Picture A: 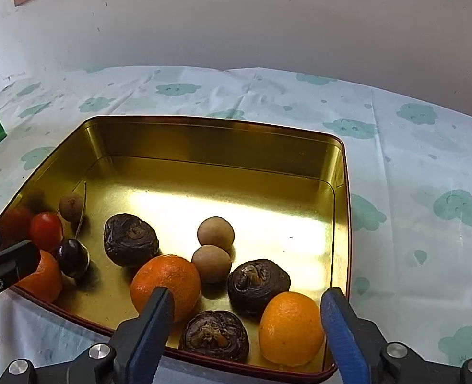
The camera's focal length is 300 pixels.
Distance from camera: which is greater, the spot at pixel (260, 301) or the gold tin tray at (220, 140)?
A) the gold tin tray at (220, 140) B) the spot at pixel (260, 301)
A) the gold tin tray at (220, 140)
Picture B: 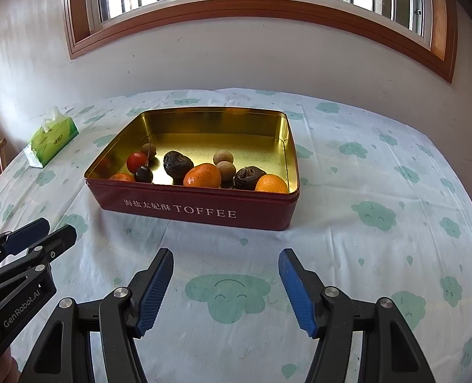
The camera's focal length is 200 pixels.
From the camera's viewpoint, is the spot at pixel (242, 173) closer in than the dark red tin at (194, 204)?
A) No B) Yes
A) No
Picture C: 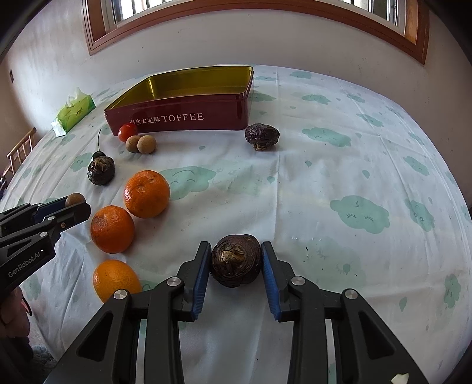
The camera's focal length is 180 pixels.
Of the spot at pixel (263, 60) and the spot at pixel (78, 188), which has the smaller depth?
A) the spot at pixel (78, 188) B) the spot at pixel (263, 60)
A) the spot at pixel (78, 188)
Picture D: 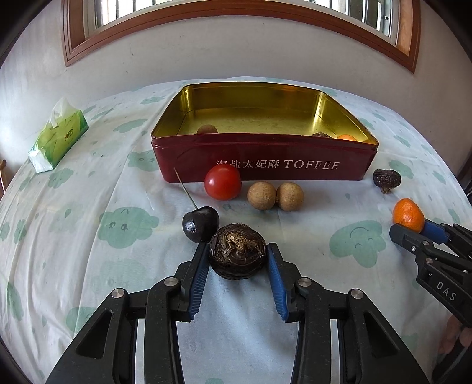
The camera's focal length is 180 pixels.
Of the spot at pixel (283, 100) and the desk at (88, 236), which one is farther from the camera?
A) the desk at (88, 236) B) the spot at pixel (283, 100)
B) the spot at pixel (283, 100)
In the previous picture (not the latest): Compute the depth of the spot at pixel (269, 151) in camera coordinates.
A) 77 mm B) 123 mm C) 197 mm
C) 197 mm
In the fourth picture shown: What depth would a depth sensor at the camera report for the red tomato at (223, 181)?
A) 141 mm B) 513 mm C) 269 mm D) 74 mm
A) 141 mm
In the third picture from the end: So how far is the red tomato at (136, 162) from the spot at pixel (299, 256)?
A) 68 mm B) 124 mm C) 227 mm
C) 227 mm
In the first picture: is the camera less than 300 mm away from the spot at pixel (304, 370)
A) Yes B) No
A) Yes
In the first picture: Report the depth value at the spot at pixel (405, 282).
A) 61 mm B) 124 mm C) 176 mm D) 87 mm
C) 176 mm
